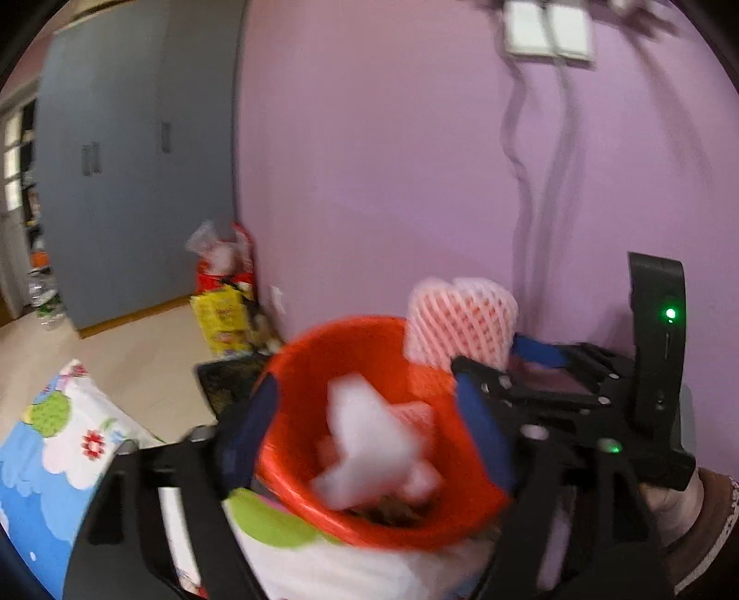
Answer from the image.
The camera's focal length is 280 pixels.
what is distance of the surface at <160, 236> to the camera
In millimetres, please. The surface at <160, 236> sits about 1181 mm away.
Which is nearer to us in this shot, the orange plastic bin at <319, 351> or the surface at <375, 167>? The orange plastic bin at <319, 351> is closer to the camera.
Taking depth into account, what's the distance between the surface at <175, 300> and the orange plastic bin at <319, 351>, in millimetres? I'd say 1534 mm.
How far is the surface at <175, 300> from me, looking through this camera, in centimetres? Looks like 139.1 cm.
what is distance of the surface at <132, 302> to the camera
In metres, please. Approximately 1.213 m.
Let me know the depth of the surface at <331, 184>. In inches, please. 20.2 in or so.
